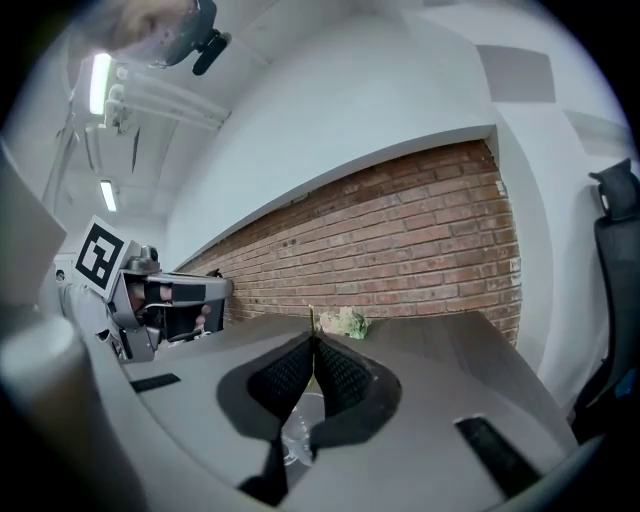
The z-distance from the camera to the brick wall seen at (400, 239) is 575 mm.
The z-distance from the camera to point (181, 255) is 1894 mm.
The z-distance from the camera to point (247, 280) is 1123 mm.
